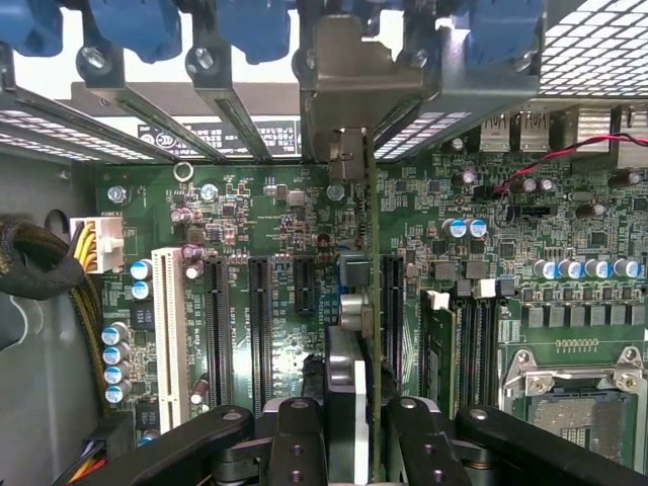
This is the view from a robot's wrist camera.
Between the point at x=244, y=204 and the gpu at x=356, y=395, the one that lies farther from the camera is the point at x=244, y=204.
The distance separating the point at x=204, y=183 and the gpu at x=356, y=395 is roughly 4.7 inches.
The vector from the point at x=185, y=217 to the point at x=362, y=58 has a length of 5.0 inches.
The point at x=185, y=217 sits 7.1 inches from the camera.
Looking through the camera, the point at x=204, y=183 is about 7.2 inches away.
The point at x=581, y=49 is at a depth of 4.2 inches.
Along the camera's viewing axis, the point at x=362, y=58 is 3.1 inches out.
